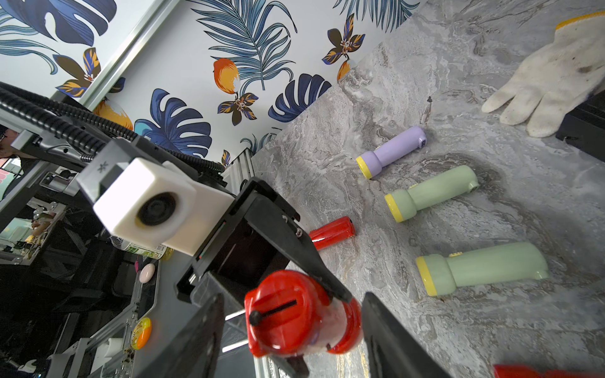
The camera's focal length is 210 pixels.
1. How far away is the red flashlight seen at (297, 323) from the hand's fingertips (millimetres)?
10 mm.
